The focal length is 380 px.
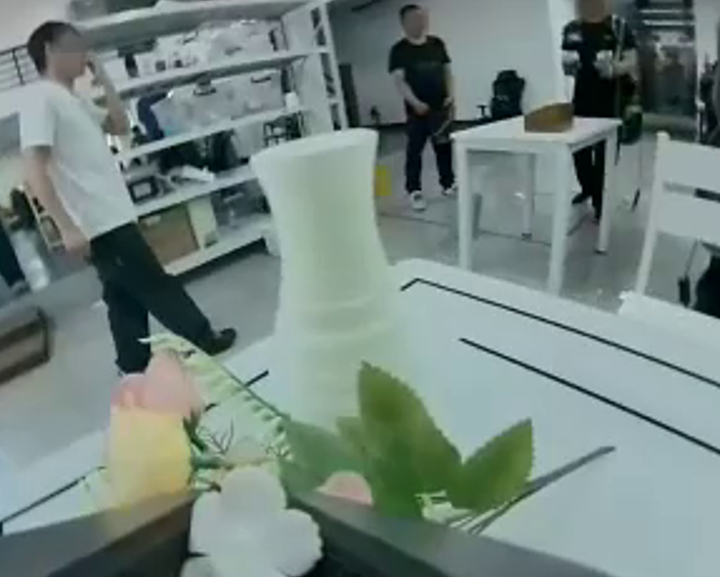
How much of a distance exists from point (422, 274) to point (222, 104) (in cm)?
259.8

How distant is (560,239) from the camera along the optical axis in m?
1.68

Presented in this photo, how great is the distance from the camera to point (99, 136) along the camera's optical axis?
1119 mm

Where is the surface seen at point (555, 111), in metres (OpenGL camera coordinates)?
(0.874, 0.754, -1.573)

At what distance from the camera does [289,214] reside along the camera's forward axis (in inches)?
6.42

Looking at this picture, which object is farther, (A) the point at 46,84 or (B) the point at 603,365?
(A) the point at 46,84

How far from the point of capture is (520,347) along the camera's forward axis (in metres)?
0.35

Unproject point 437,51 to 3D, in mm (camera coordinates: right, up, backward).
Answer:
(673, 1811, -2759)

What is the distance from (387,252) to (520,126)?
112.2 cm

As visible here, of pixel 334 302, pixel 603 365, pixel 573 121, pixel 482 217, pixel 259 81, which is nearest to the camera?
pixel 334 302

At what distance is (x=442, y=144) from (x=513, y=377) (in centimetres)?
313.8

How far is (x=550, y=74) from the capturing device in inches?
181.38

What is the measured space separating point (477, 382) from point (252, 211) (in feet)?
10.29

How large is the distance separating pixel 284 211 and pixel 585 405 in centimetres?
27.6

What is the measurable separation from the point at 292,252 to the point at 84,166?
133.7 centimetres

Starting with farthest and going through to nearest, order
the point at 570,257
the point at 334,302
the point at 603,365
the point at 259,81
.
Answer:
the point at 259,81 → the point at 570,257 → the point at 603,365 → the point at 334,302

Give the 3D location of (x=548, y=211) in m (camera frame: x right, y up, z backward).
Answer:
(1.439, 0.575, -2.871)

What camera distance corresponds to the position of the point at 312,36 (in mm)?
3067

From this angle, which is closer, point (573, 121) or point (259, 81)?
point (573, 121)

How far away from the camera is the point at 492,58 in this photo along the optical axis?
5000mm

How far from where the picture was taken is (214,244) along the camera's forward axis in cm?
260.4

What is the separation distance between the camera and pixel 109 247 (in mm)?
1187
